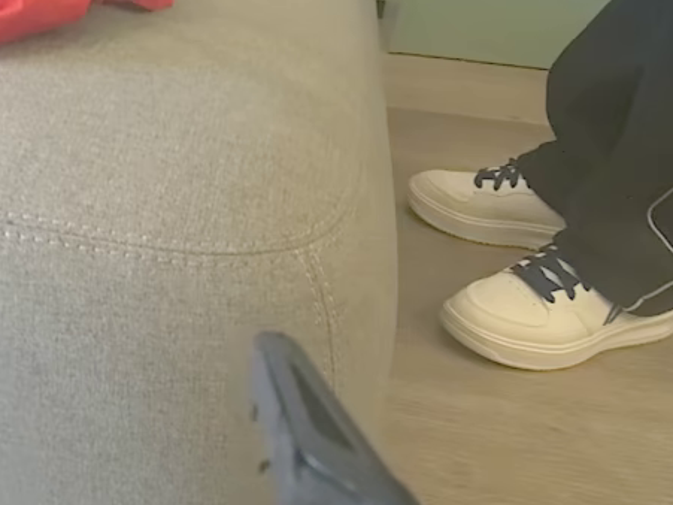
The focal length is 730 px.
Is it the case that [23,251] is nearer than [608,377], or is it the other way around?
[23,251]

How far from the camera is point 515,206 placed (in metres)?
1.040

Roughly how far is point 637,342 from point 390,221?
1.962ft

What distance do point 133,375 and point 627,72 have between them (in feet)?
2.215

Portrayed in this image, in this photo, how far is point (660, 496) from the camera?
742 mm

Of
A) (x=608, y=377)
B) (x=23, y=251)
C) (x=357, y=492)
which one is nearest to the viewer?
(x=357, y=492)

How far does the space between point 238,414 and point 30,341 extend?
0.316 ft

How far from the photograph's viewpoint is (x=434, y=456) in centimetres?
71.8

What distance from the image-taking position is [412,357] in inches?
32.70

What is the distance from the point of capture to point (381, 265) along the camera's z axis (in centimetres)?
37.9

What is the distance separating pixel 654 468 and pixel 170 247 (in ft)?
2.033

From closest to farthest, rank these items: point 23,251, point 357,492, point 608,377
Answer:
point 357,492 → point 23,251 → point 608,377

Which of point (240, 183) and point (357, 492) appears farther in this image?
point (240, 183)

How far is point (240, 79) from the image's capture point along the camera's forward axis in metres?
0.394

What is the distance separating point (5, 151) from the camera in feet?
1.004

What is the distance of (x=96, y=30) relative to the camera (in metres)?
0.398

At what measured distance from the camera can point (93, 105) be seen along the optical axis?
0.340m

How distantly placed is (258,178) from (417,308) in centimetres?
60.1

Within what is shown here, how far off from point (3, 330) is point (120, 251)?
0.206 ft

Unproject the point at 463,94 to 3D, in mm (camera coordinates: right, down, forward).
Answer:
(229, -299, 1518)

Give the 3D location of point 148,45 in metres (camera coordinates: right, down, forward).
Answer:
(-0.102, -0.115, 0.397)

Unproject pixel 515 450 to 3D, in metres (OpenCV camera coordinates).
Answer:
(0.161, 0.186, 0.750)

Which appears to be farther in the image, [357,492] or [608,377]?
[608,377]
